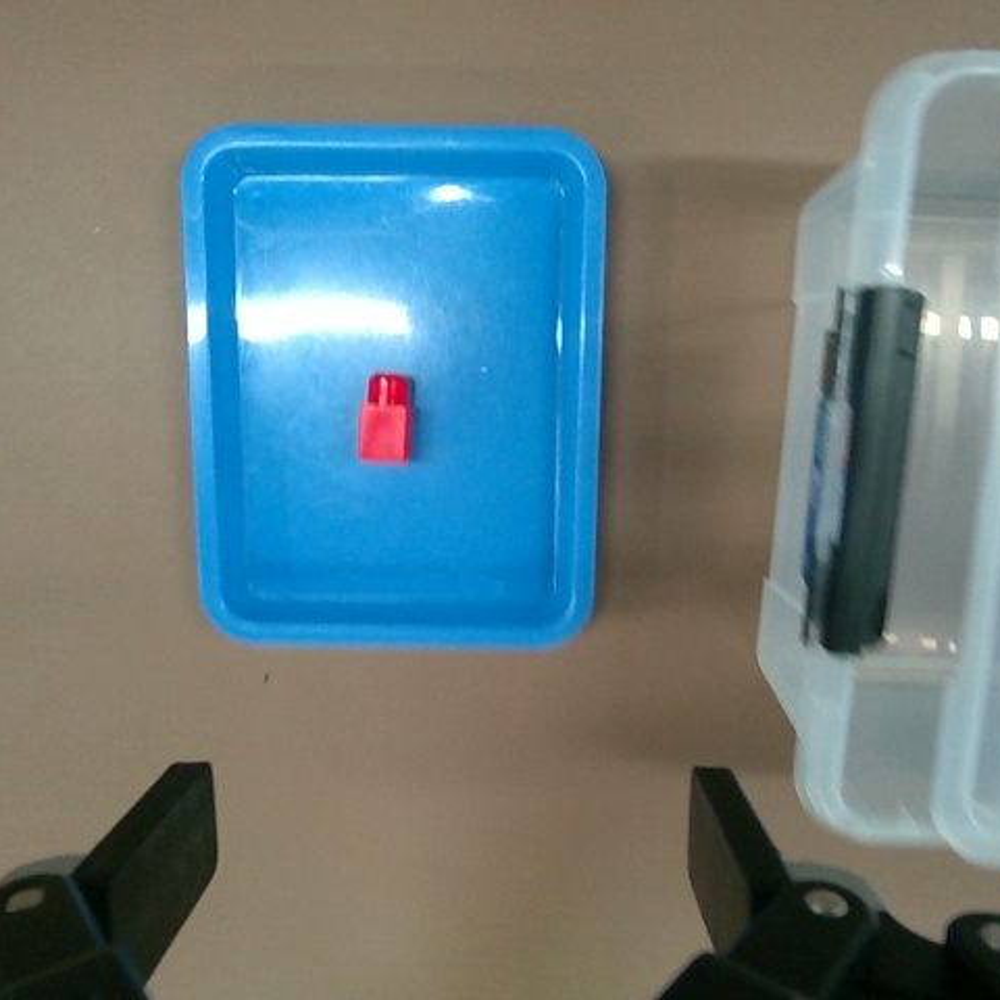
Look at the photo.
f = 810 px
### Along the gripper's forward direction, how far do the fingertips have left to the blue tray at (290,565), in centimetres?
about 40.0 centimetres

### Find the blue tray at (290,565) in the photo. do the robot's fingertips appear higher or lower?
lower

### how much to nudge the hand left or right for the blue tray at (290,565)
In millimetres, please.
left 138 millimetres

